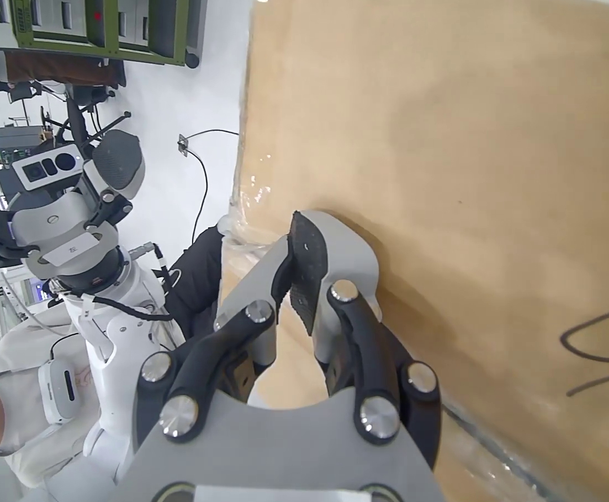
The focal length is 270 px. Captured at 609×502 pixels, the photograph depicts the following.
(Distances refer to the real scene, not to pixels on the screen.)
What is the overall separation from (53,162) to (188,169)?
1671 mm

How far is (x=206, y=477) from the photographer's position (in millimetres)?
50

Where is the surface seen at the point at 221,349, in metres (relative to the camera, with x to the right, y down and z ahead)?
(-0.023, 0.027, 0.071)

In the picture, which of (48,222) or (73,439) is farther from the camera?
(73,439)

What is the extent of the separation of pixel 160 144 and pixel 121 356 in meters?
2.042

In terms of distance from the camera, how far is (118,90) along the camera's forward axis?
2127 mm

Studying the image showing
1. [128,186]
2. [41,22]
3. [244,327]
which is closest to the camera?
[244,327]

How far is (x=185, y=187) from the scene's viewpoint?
1.836 metres

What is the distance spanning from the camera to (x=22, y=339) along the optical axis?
63.1cm

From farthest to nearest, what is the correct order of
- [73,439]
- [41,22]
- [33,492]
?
[41,22] → [73,439] → [33,492]

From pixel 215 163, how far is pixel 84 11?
0.929 metres

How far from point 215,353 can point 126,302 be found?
282 mm

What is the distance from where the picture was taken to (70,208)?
0.200 metres

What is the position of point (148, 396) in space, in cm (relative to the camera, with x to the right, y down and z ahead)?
(-3.9, 3.6, 6.3)

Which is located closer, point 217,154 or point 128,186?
point 128,186

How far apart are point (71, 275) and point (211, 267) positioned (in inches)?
20.56

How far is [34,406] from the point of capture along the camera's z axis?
59.4 cm

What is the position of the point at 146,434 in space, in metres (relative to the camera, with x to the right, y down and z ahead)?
(-0.036, 0.042, 0.057)

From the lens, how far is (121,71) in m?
1.995

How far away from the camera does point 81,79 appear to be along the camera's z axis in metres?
1.810

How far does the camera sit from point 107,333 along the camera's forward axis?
30.1 cm

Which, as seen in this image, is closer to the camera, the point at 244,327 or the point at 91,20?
the point at 244,327

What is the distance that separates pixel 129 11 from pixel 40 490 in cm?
180.9
